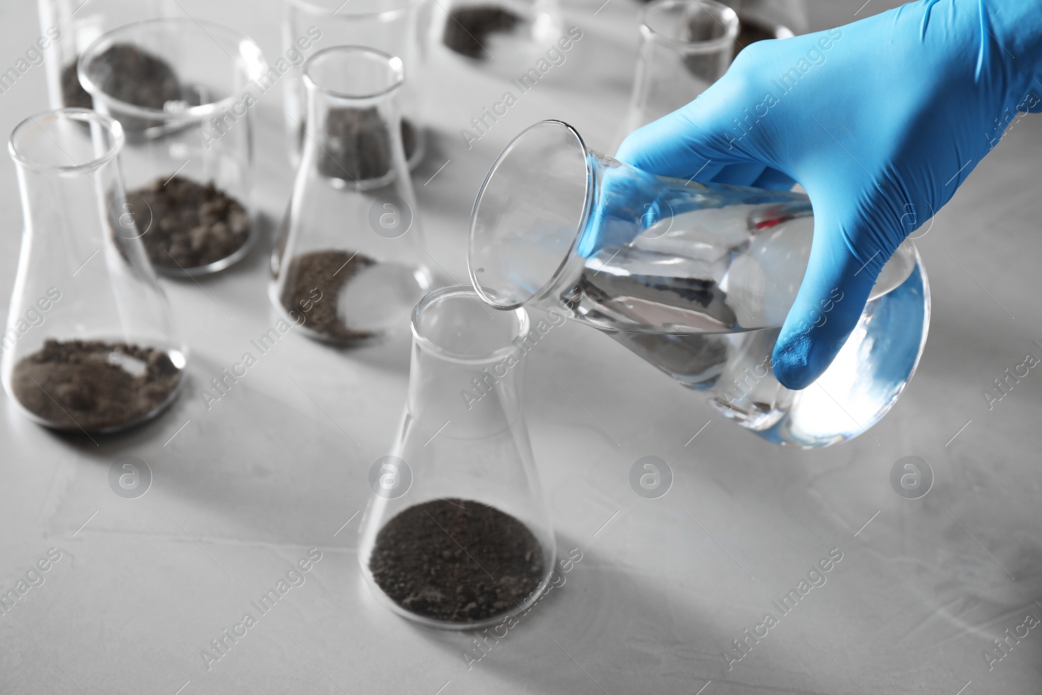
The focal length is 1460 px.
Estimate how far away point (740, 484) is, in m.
0.543
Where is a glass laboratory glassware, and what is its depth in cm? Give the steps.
Position in the image: (690, 281)
Edge pixels: (480, 189), (906, 380)
Apparent size = √((906 − 480)² + (380 − 189)²) = 467 px
Real size ≈ 14.0 cm
Depth = focal length × real size / apparent size = 1460 × 14.0 / 467 = 43.8 cm
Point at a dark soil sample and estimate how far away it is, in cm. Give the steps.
Position in the image: (456, 562)
Edge pixels: (371, 555), (542, 566)
Apparent size = √((542 − 371)² + (566 − 555)²) = 171 px
Real size ≈ 5.6 cm
Depth = focal length × real size / apparent size = 1460 × 5.6 / 171 = 47.8 cm
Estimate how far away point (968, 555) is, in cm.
52.9
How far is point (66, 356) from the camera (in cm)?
52.7
